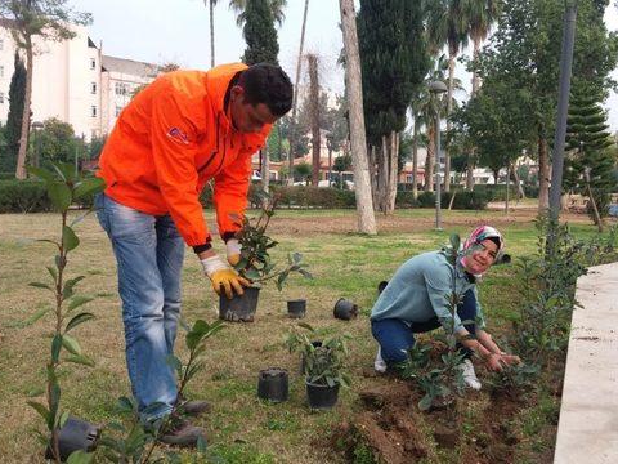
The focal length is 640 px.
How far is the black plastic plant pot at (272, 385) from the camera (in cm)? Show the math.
Opposite edges: (273, 367), (273, 402)
True size: about 17.6 cm
Apparent size = 402 - 367 = 35 px
Depth = focal length * true size / apparent size = 640 * 17.6 / 35 = 321.8 cm
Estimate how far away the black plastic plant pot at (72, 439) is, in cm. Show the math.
Opposite edges: (49, 439), (96, 439)
True size: about 17.8 cm
Apparent size = 96 - 49 = 47 px
Depth = focal length * true size / apparent size = 640 * 17.8 / 47 = 242.4 cm
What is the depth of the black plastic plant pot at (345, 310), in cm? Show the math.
Opposite edges: (332, 309), (358, 309)
True size: about 21.1 cm
Apparent size = 358 - 332 = 26 px
Depth = focal length * true size / apparent size = 640 * 21.1 / 26 = 519.4 cm
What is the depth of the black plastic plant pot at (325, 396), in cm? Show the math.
Opposite edges: (306, 393), (339, 393)
True size: about 16.6 cm
Apparent size = 339 - 306 = 33 px
Depth = focal length * true size / apparent size = 640 * 16.6 / 33 = 321.9 cm
